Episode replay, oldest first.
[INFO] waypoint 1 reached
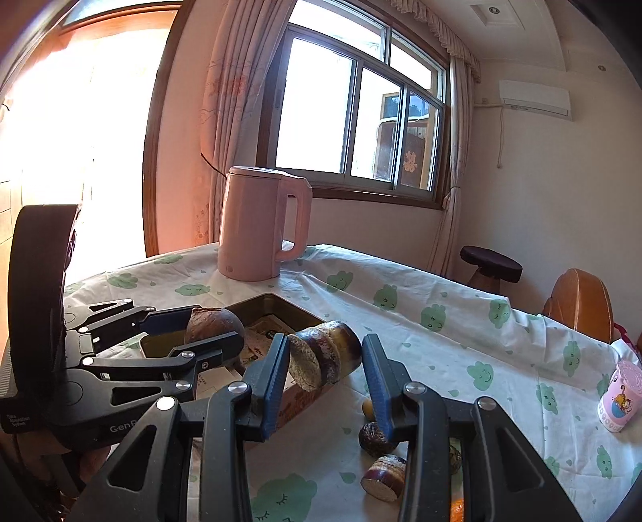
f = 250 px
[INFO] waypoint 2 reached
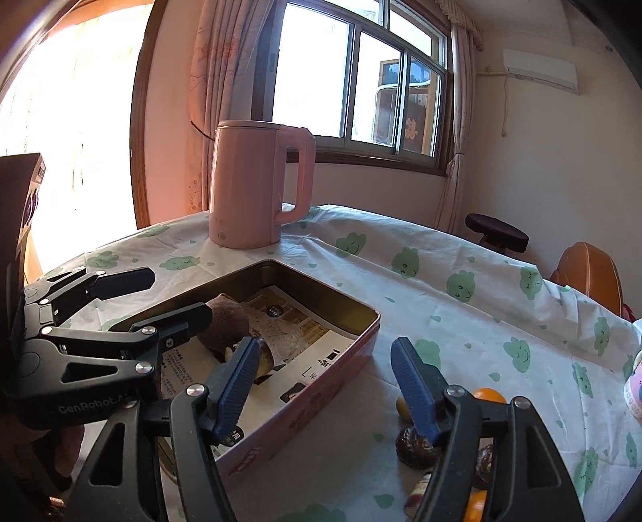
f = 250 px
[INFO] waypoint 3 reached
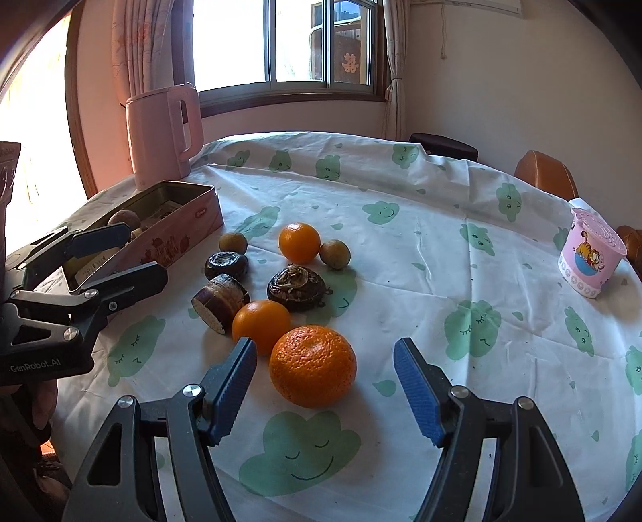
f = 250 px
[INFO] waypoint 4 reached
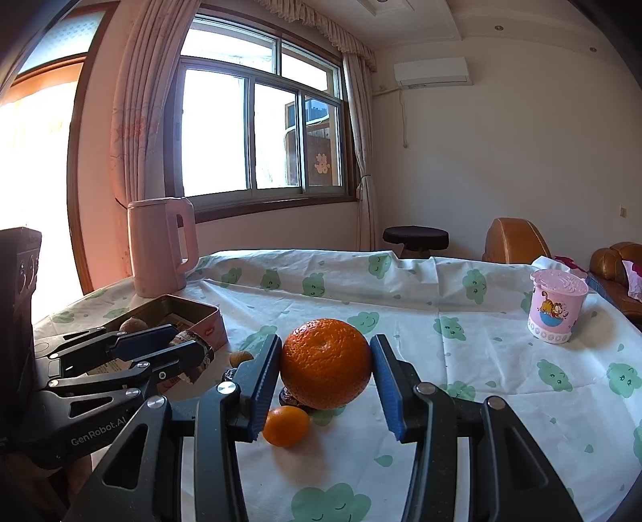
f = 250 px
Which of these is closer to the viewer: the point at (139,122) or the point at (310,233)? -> The point at (139,122).
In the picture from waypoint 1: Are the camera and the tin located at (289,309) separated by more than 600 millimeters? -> No.
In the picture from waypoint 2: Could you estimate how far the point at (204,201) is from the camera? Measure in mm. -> About 873 millimeters.
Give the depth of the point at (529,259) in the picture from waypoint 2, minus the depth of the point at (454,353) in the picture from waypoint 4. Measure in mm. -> 1468 millimeters.
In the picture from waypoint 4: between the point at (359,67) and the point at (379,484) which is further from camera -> The point at (359,67).
